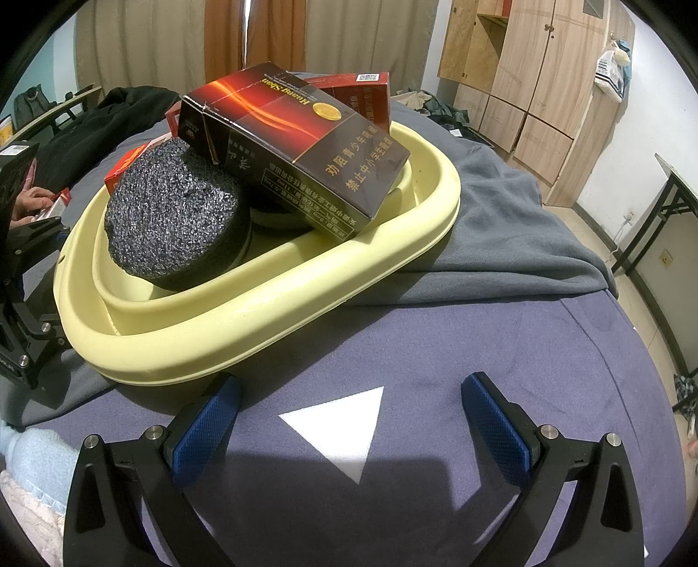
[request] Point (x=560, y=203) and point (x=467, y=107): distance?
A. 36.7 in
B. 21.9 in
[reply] A. 36.7 in
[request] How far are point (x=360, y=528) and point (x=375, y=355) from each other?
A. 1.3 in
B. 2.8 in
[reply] B. 2.8 in
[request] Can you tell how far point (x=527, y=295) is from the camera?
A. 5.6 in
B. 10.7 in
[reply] A. 5.6 in
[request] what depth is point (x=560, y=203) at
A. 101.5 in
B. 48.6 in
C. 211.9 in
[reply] B. 48.6 in
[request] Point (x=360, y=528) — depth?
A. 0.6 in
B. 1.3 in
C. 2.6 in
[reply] C. 2.6 in
